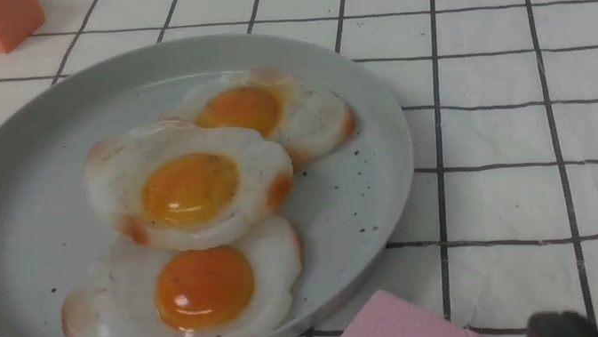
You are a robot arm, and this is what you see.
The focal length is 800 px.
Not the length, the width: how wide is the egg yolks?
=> about 4.0 cm
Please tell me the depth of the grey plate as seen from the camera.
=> about 33.8 cm
